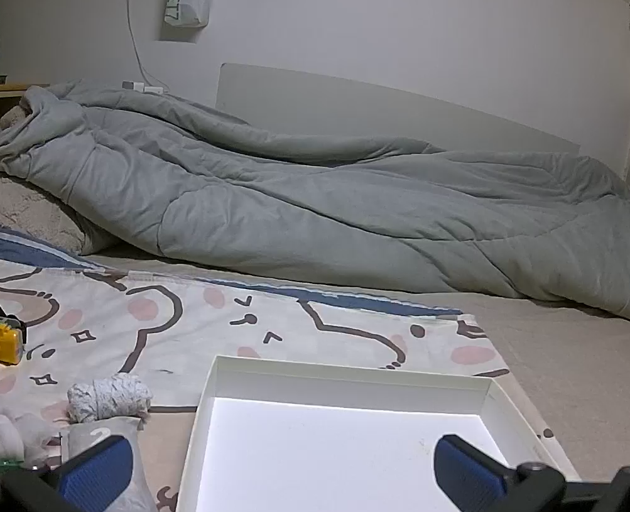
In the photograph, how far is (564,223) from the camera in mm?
1015

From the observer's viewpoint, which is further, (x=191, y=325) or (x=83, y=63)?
(x=83, y=63)

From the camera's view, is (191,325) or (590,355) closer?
(191,325)

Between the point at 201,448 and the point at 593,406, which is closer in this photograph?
the point at 201,448

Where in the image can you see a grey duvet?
(340,214)

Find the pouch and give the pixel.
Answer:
(127,506)

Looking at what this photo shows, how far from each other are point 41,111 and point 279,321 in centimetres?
62.3

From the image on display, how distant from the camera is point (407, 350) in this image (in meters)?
0.639

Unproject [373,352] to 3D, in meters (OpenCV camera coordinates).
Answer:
(0.080, 0.129, 0.620)

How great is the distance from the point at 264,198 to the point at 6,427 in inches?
26.84

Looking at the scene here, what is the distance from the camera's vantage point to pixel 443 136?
134.9cm

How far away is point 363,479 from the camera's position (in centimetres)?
37.9

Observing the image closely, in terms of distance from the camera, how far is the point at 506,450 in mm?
431

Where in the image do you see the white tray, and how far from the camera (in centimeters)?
(522,421), 42.2 centimeters

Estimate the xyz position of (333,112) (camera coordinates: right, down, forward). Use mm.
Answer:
(58, -421, 1327)

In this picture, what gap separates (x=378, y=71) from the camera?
51.77 inches

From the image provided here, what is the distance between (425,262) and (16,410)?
74.1 cm

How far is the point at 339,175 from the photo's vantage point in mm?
1030

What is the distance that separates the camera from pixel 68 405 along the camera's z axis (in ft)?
1.324

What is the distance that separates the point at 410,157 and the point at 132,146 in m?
0.689
